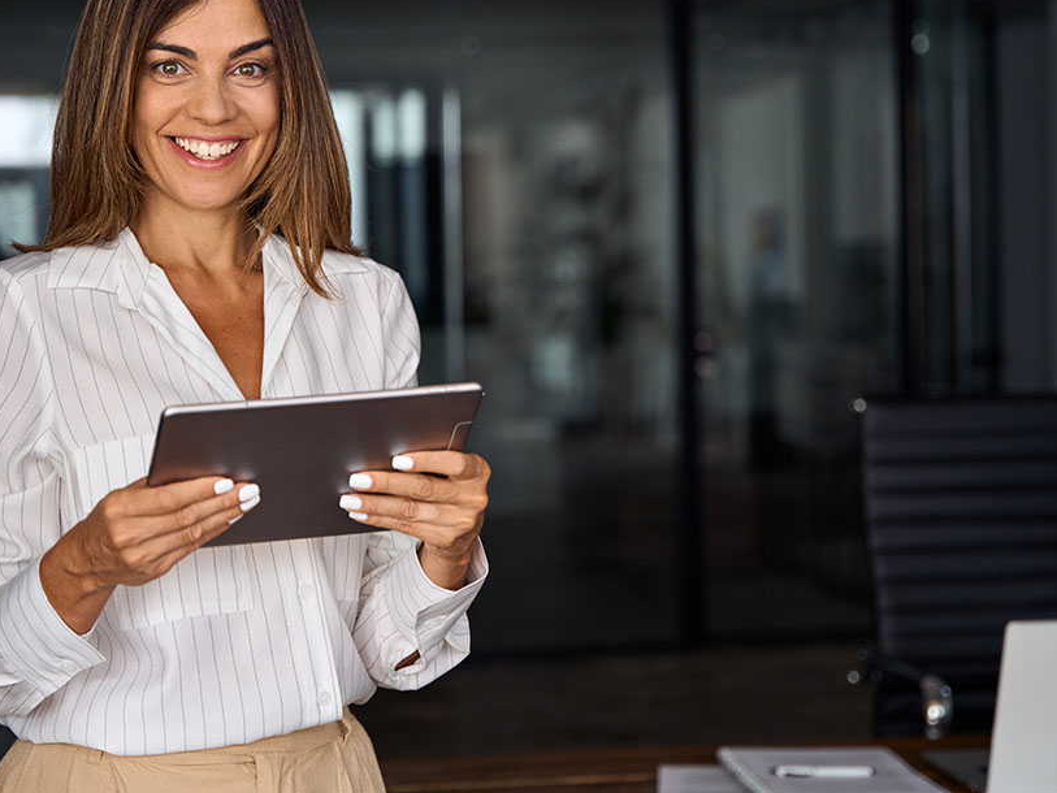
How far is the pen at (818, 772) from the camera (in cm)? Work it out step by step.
Edge pixels: (772, 771), (874, 771)
Real span across the line of sight ≈ 13.0 cm
Span in pixels = 874 − 772 = 102 px
Focal length ≈ 1470 px
Distance from the camera = focal length × real span ÷ span in pixels = 1470 × 13.0 ÷ 102 = 187.4 cm
